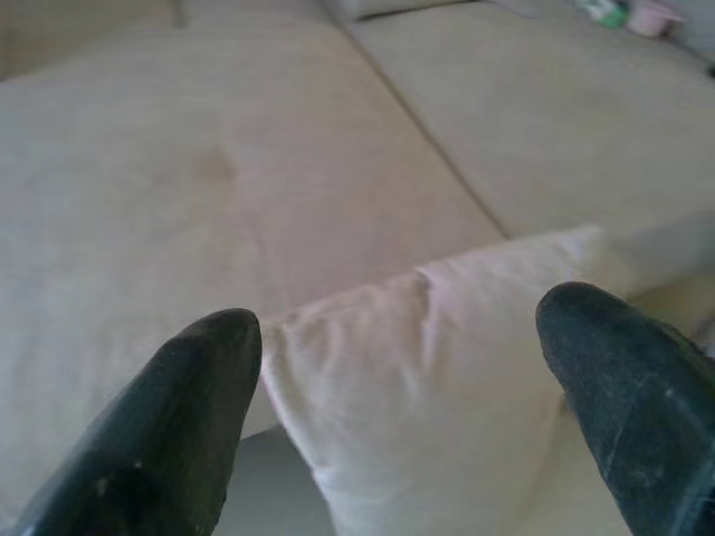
### Depth reading at the spot at column 145, row 279, in mm? Return JSON.
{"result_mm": 476}

### The spot at column 457, row 413 is how far from the camera, in mm? Return JSON.
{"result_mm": 329}

### How far off is the spot at column 406, row 95 from whoever took this picture, in mm? Return JSON.
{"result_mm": 784}

### Estimate the distance that separates the spot at column 419, row 227 and the spot at column 56, row 324. Report lengths in mm. Return JSON.
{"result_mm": 393}

### Looking at this photo, what's the depth of the spot at column 602, row 58, in mm? Return JSON.
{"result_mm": 830}

